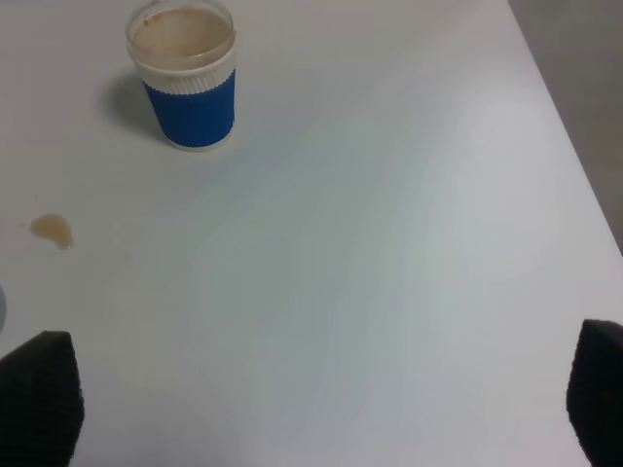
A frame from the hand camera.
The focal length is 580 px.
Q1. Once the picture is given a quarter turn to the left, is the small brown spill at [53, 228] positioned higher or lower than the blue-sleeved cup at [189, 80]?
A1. Lower.

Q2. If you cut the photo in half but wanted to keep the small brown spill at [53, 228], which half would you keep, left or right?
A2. Left.

